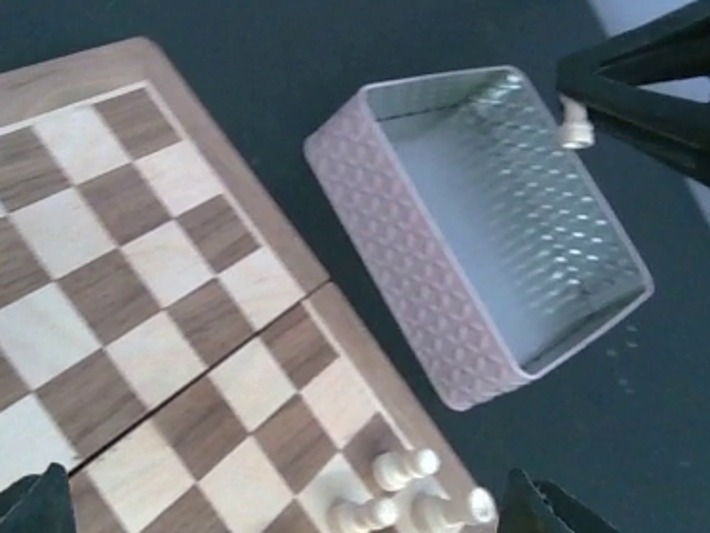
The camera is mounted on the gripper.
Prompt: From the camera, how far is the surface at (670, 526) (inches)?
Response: 18.6in.

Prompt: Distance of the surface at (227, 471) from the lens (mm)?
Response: 270mm.

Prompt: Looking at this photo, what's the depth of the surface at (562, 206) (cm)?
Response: 51.5cm.

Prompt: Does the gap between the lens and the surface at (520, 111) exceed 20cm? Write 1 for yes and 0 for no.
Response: 1

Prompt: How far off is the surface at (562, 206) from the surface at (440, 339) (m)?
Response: 0.177m.

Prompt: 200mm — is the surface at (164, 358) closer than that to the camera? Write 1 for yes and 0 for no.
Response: 0

